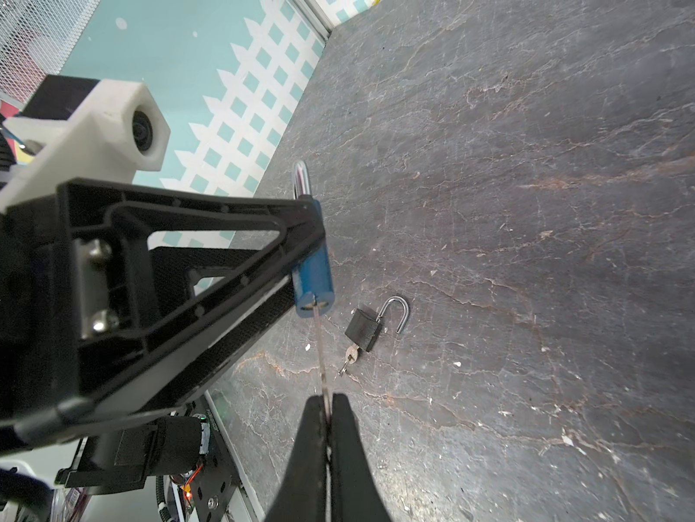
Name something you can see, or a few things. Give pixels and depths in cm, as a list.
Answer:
- blue padlock (313, 280): 10.4 cm

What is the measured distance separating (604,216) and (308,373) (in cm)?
29.0

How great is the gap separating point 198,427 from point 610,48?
1.866ft

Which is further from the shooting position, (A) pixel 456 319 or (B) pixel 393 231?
(B) pixel 393 231

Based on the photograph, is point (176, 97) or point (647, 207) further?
point (176, 97)

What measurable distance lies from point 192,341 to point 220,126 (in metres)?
0.64

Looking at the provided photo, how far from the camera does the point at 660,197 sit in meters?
0.19

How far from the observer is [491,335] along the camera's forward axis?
22.8 cm

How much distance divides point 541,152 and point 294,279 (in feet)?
0.81

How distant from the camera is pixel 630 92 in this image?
0.734 ft

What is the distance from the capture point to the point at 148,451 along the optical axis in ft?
1.06

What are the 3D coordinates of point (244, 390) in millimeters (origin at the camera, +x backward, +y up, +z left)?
(-394, -164, 141)

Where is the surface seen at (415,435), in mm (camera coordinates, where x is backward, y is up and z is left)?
(-237, -127, -52)

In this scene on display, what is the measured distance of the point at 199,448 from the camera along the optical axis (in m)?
0.37

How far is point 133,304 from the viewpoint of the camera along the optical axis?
0.269 ft

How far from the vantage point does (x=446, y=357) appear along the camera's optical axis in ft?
0.80

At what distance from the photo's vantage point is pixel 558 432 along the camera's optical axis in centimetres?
18.7
